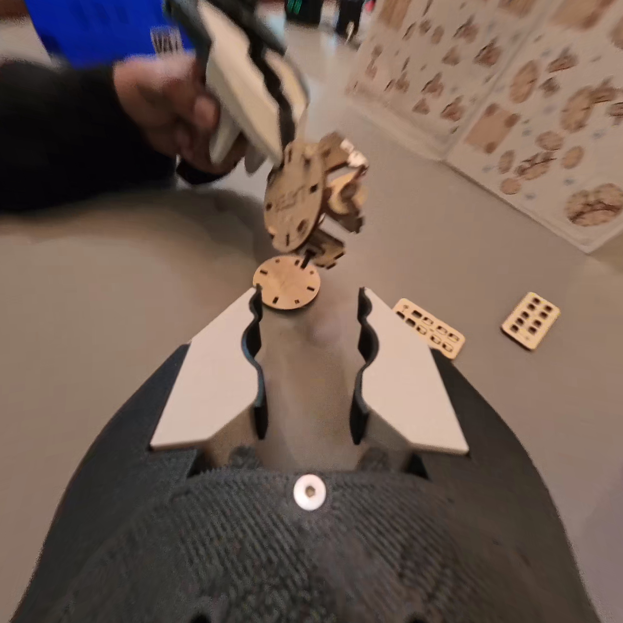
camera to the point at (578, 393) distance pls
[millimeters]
177 mm

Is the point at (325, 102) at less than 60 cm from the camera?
yes

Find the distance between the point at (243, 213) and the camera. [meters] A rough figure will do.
0.25 m

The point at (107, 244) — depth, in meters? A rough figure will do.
0.22 m

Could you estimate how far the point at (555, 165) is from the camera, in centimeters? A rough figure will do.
25 cm

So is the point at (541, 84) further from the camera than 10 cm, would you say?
yes

